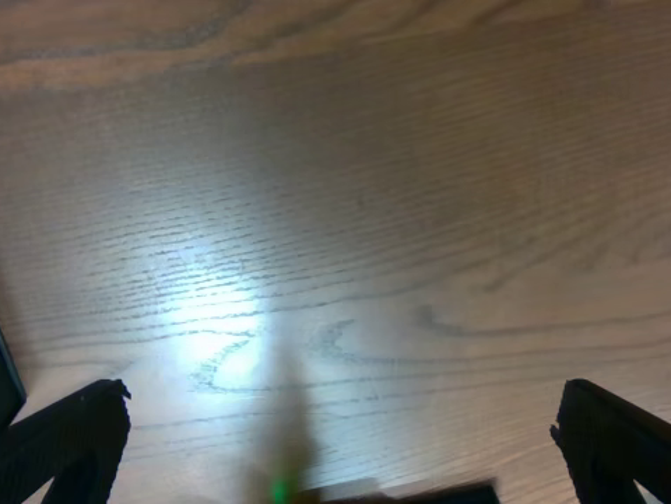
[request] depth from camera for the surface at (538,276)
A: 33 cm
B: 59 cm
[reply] A
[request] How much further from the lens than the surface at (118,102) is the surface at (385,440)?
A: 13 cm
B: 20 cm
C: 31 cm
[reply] A
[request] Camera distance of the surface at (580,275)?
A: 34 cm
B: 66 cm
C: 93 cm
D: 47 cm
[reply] A
